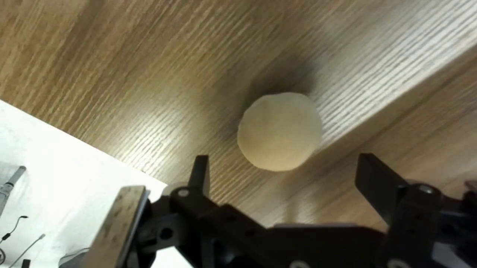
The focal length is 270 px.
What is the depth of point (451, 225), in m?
0.112
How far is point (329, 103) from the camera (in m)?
0.185
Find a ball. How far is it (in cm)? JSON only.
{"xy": [280, 132], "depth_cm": 15.0}
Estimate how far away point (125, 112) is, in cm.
18.4
